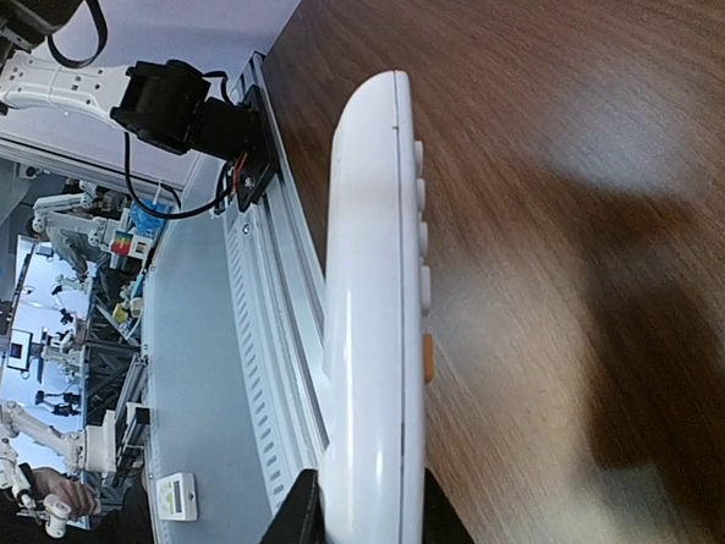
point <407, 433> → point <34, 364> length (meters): 3.605
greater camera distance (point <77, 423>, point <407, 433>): point <77, 423>
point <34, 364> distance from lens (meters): 2.491
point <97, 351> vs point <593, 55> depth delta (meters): 2.717
